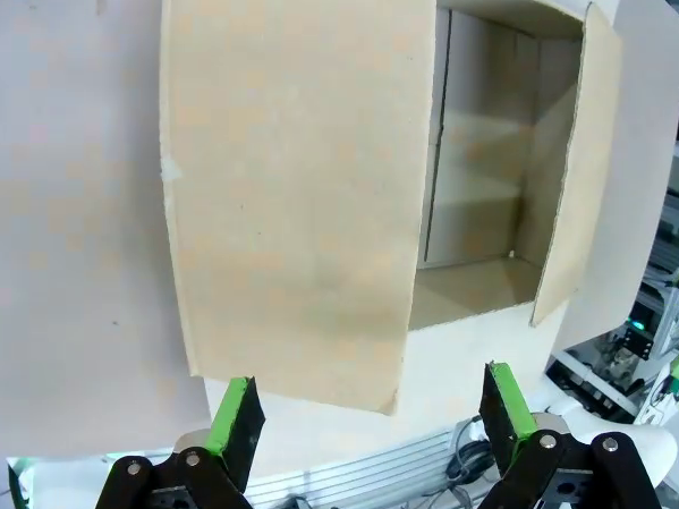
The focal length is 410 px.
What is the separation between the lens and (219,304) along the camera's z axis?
0.206 metres

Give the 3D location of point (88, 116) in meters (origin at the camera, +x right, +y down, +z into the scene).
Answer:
(-0.177, -0.098, 0.243)

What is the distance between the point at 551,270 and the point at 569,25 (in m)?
0.206

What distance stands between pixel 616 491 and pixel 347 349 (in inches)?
5.64

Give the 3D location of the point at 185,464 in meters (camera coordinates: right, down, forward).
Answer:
(-0.040, 0.054, 0.092)

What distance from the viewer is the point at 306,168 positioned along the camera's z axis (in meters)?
0.170

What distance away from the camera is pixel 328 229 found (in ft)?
0.582

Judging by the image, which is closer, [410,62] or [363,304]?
[410,62]

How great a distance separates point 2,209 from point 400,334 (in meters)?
0.296

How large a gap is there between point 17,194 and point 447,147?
0.361m

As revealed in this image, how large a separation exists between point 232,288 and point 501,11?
0.298 m

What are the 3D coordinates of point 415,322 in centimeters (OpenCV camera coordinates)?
(5.7, 5.1, 30.1)

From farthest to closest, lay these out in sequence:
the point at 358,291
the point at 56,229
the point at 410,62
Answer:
the point at 56,229 > the point at 358,291 > the point at 410,62

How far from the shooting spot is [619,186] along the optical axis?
1.616 feet

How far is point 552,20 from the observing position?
26.9cm

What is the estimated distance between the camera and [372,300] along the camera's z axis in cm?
18.5

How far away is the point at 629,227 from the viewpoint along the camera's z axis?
1.774ft

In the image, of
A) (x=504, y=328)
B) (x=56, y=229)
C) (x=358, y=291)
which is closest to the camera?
(x=358, y=291)

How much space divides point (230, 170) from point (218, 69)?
4.6 centimetres

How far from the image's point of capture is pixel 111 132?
0.254 m

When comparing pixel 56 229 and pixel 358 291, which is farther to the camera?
pixel 56 229

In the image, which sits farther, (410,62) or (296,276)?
(296,276)

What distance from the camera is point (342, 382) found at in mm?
205
